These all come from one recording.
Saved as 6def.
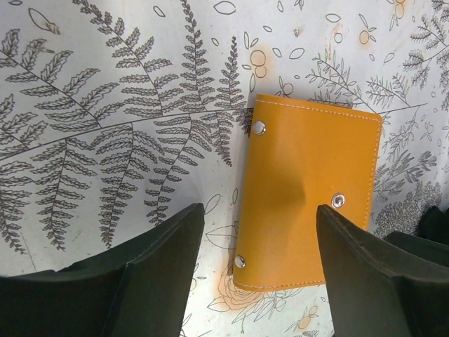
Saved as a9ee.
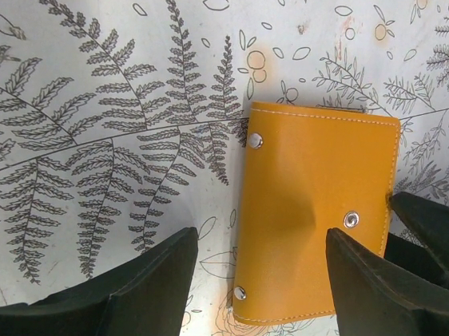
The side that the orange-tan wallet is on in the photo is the right.
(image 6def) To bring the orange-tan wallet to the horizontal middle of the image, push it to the left.
